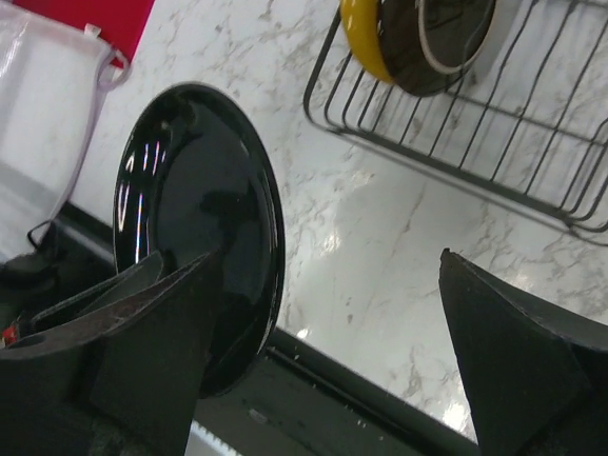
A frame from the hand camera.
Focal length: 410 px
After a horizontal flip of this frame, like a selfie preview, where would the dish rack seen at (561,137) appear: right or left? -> Left
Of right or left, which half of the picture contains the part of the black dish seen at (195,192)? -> Left
